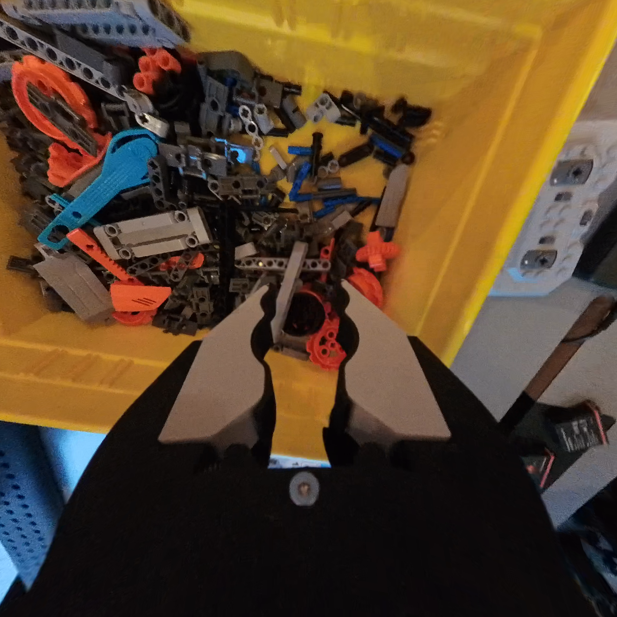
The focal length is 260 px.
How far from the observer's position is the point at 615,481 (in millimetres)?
1351

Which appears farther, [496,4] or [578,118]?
[578,118]

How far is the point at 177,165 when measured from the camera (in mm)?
156

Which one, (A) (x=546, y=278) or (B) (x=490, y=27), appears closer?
(B) (x=490, y=27)

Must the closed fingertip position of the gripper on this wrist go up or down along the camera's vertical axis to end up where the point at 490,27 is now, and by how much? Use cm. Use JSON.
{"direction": "up", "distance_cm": 8.5}

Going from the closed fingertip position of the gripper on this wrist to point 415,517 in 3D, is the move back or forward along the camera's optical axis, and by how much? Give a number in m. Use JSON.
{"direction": "back", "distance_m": 0.107}

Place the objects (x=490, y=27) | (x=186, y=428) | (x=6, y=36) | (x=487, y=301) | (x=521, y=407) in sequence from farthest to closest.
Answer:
(x=521, y=407) → (x=487, y=301) → (x=6, y=36) → (x=490, y=27) → (x=186, y=428)

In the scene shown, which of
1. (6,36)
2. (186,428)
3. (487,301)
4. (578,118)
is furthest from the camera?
(487,301)

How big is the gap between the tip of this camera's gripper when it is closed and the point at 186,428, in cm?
10.3

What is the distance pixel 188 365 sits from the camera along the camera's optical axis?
0.083m

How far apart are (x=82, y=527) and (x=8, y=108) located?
0.225 metres

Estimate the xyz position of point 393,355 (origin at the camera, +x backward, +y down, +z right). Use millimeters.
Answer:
(-86, 16, 28)

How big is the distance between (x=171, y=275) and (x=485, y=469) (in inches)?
7.56

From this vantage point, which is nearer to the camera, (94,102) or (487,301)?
(94,102)

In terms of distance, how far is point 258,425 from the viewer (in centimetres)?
7.2

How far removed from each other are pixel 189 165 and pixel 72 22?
0.222 feet

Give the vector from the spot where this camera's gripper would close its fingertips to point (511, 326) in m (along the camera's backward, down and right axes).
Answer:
(-0.073, 0.028, 0.179)

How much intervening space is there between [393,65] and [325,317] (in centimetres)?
14.8

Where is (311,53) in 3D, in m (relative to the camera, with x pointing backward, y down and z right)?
(-0.123, -0.121, 0.002)

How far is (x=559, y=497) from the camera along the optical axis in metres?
0.332

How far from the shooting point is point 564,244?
15.9 cm

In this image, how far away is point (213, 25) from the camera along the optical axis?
11.5 centimetres

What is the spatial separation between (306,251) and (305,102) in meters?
0.089

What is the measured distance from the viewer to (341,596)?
38 mm

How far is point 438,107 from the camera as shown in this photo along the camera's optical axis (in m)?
0.149

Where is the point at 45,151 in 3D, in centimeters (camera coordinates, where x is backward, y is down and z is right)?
(-15.8, -9.6, -16.1)
